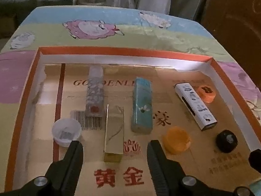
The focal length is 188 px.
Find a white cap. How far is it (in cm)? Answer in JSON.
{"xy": [66, 131], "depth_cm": 18.5}
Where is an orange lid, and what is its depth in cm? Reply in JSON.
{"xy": [177, 140], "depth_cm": 19.6}
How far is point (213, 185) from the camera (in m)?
0.171
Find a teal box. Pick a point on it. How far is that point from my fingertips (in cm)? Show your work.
Where the fingertips would meet: at (115, 145), depth ≈ 13.1 cm
Teal box: at (142, 104), depth ≈ 22.4 cm
Ahead = object depth - fingertip depth = 22.4 - 13.1 = 9.3 cm
Right of the fingertips ≈ 3.2 cm
Down from the fingertips ≈ -2.5 cm
Straight-line distance = √(ahead² + right² + down²) = √(9.3² + 3.2² + (-2.5)²) = 10.1 cm
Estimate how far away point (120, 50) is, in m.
0.282
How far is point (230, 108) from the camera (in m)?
0.260
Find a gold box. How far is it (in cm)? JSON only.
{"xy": [114, 135], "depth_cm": 18.3}
